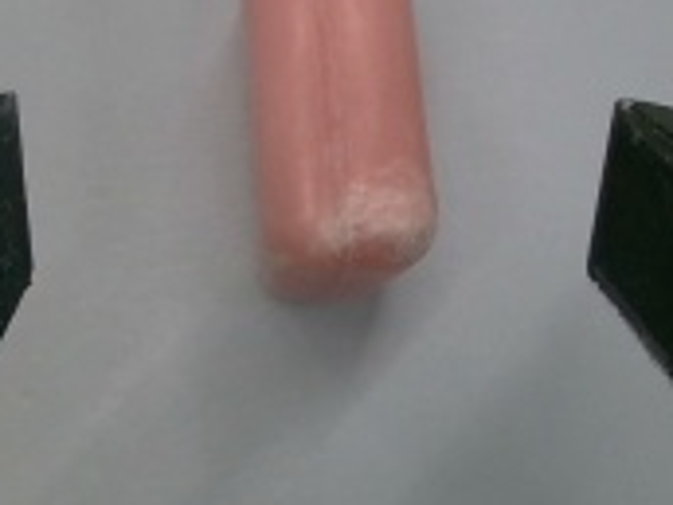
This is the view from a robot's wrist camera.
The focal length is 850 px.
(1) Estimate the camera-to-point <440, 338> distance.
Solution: 18.9cm
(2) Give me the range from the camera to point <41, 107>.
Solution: 18.9cm
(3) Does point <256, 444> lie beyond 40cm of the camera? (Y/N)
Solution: N
